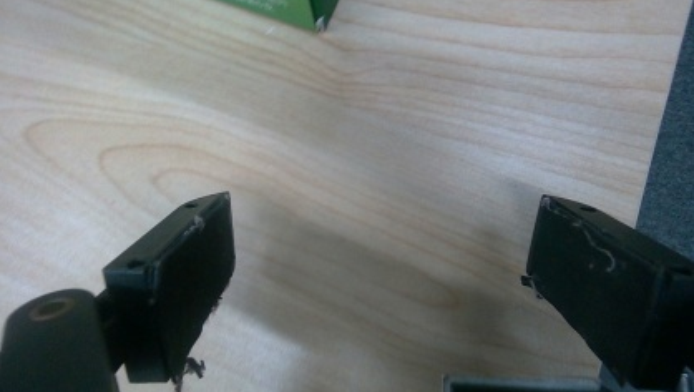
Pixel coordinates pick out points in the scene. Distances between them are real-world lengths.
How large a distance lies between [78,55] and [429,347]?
0.509ft

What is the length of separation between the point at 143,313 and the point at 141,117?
0.282 ft

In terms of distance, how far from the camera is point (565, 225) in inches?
3.06

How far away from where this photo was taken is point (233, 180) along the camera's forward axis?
0.118m

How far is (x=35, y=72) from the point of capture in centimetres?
12.8

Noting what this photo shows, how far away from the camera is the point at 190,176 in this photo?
0.119 metres

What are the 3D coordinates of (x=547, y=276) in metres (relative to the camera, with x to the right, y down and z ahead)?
(0.047, 0.019, 0.084)

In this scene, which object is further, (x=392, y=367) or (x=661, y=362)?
(x=392, y=367)

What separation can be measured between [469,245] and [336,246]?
0.041 metres

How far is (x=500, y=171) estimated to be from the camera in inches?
4.48

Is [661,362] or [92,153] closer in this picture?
[661,362]

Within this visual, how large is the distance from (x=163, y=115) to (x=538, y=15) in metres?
0.132

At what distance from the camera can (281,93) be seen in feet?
0.398

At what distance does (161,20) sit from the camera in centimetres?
12.8

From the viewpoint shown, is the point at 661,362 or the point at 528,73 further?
the point at 528,73

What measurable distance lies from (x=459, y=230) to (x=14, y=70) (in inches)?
6.49

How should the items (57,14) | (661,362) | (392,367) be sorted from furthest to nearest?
(57,14) → (392,367) → (661,362)

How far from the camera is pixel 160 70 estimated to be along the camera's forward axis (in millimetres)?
125

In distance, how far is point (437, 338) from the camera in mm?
107

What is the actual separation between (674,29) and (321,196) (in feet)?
0.419

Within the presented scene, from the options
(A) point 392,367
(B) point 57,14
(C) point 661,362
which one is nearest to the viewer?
(C) point 661,362

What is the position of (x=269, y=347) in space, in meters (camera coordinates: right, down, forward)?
(-0.023, 0.046, 0.109)

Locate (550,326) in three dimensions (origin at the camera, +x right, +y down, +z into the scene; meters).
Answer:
(0.060, 0.038, 0.106)
